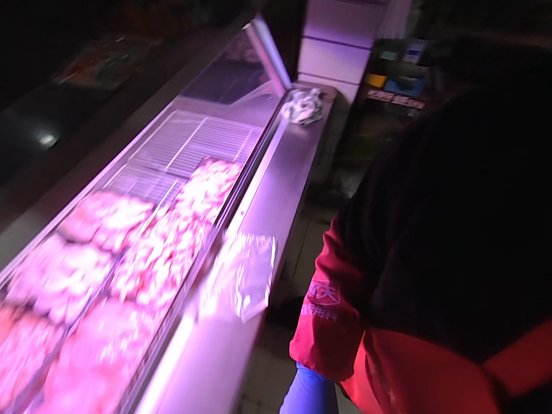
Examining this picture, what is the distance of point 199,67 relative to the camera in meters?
1.51

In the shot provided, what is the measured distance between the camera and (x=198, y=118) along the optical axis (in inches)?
54.49

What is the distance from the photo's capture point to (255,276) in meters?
0.63

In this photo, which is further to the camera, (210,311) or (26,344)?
(26,344)

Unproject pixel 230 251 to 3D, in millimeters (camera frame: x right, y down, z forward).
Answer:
(-130, 125, 666)

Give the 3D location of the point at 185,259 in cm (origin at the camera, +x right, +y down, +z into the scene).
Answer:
(-33.4, 19.4, 86.9)

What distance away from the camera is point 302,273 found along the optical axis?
4.806 ft

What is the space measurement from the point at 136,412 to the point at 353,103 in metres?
1.34

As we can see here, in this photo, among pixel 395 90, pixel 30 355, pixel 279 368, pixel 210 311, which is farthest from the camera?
pixel 279 368

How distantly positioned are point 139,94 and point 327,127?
968 mm

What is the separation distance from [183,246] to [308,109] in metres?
0.73

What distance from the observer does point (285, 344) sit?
1266 mm

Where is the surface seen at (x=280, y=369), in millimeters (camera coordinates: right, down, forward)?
(23, 832, 1208)

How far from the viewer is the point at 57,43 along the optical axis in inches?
19.60

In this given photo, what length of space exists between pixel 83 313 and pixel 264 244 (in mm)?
658

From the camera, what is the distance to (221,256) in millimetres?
654

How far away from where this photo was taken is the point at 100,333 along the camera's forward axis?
0.75 m

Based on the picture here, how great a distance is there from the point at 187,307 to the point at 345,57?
109.9cm

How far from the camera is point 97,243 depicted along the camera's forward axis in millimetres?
911

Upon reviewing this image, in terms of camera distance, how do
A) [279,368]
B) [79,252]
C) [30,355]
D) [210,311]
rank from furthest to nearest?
[279,368]
[79,252]
[30,355]
[210,311]

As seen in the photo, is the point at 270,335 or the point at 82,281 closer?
the point at 82,281

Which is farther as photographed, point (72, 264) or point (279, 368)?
point (279, 368)

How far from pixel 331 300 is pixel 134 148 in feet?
4.12
